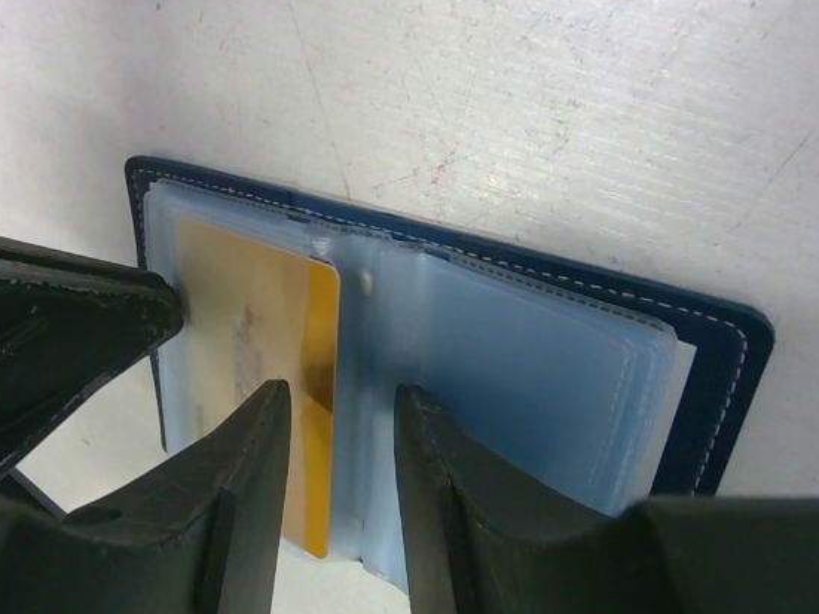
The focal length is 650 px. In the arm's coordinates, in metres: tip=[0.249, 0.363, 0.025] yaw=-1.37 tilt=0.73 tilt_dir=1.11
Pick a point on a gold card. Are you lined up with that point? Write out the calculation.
Gold card: pixel (259, 292)
Spot straight below the gripper: (359, 381)
Offset right in the image ~ -0.028 m
Offset up in the image ~ 0.017 m
Image right, in the arm's axes = (cos(yaw), sin(yaw)) = (cos(-1.37), sin(-1.37)) = (0.199, -0.980)
Image up, in the arm's axes = (-sin(yaw), cos(yaw)) = (0.980, 0.199)
Move = offset right * image right + offset up * image up = -0.028 * (0.199, -0.980) + 0.017 * (0.980, 0.199) = (0.011, 0.031) m
Target = tip + move = (0.249, 0.363) + (0.011, 0.031) = (0.260, 0.394) m
Length of the move = sqrt(0.011**2 + 0.031**2) = 0.033 m
Lined up (within 0.02 m)? 0.033 >= 0.02, so no
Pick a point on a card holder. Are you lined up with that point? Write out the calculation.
Card holder: pixel (592, 366)
Spot straight below the gripper: (359, 381)
Offset right in the image ~ 0.052 m
Offset up in the image ~ 0.020 m
Image right, in the arm's axes = (cos(yaw), sin(yaw)) = (cos(-1.37), sin(-1.37)) = (0.199, -0.980)
Image up, in the arm's axes = (-sin(yaw), cos(yaw)) = (0.980, 0.199)
Move = offset right * image right + offset up * image up = 0.052 * (0.199, -0.980) + 0.020 * (0.980, 0.199) = (0.030, -0.047) m
Target = tip + move = (0.249, 0.363) + (0.030, -0.047) = (0.279, 0.316) m
Length of the move = sqrt(0.030**2 + (-0.047)**2) = 0.056 m
Lined up (within 0.02 m)? 0.056 >= 0.02, so no
